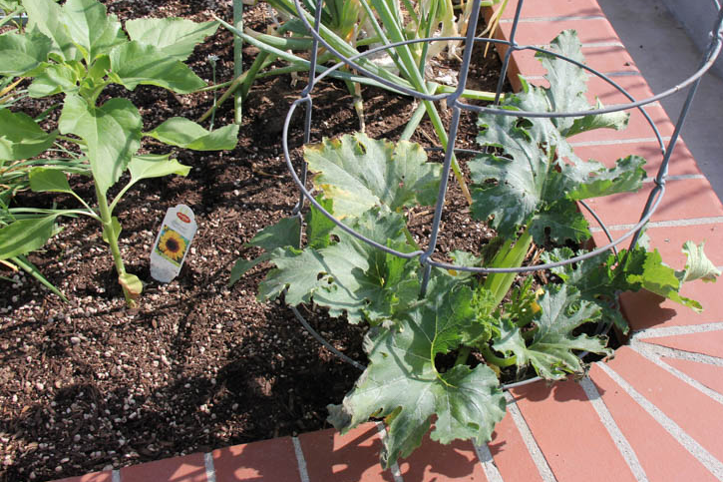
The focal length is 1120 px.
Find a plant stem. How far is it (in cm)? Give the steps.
Position in the image: (111, 235)
Edge pixels: (95, 180), (130, 305)
Span in pixels = sqrt((130 - 95)**2 + (305 - 180)**2) = 130 px
Physical span ~ 15.2 cm
Depth = focal length * physical span / span in pixels = 1120 * 15.2 / 130 = 131.0 cm
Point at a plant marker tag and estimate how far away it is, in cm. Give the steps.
Position in the image: (172, 243)
Edge pixels: (159, 280), (185, 206)
Span in pixels = sqrt((185 - 159)**2 + (280 - 206)**2) = 78 px
Physical span ~ 9.7 cm
Depth = focal length * physical span / span in pixels = 1120 * 9.7 / 78 = 139.3 cm
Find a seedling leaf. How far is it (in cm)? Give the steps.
Position in the image: (104, 134)
Edge pixels: (76, 94), (125, 168)
Span in pixels = sqrt((125 - 76)**2 + (168 - 94)**2) = 89 px
Physical span ~ 9.2 cm
Depth = focal length * physical span / span in pixels = 1120 * 9.2 / 89 = 115.8 cm
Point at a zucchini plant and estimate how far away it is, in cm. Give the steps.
Position in the image: (460, 306)
Edge pixels: (264, 298), (643, 171)
Span in pixels = sqrt((643 - 264)**2 + (298 - 171)**2) = 400 px
Physical span ~ 43.9 cm
Depth = focal length * physical span / span in pixels = 1120 * 43.9 / 400 = 122.9 cm
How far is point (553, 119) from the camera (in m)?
1.296
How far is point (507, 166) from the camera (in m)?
1.223
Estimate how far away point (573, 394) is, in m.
1.252
